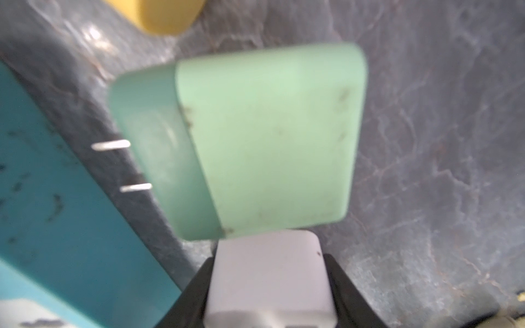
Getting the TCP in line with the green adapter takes 0.5 centimetres left and 7.8 centimetres up.
